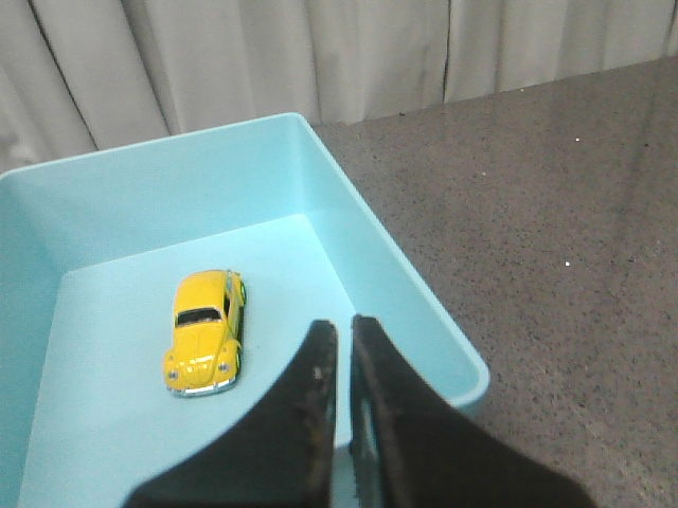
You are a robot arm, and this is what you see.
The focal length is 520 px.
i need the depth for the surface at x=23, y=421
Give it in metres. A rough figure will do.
It's roughly 0.32 m from the lens.
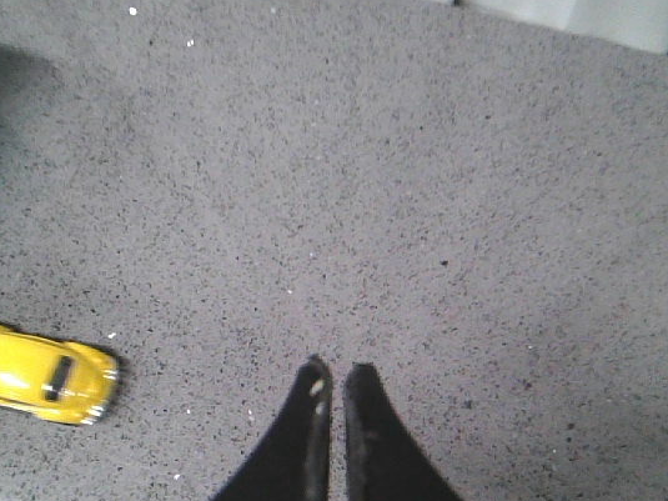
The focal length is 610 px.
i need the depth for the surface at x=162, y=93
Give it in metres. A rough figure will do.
It's roughly 0.47 m from the lens.
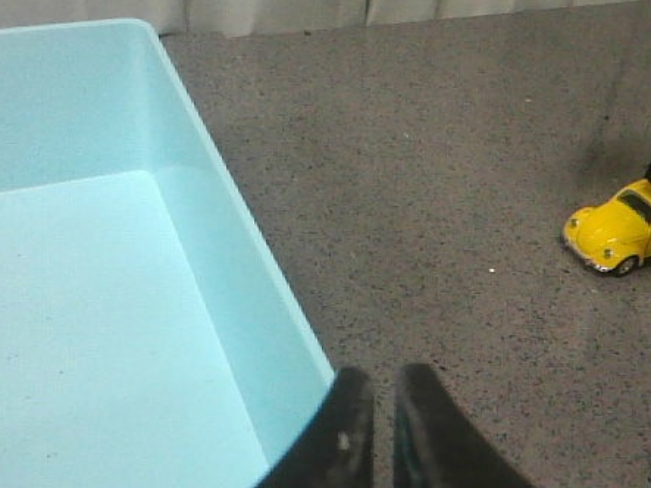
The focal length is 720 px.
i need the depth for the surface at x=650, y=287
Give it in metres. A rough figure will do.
It's roughly 0.44 m from the lens.
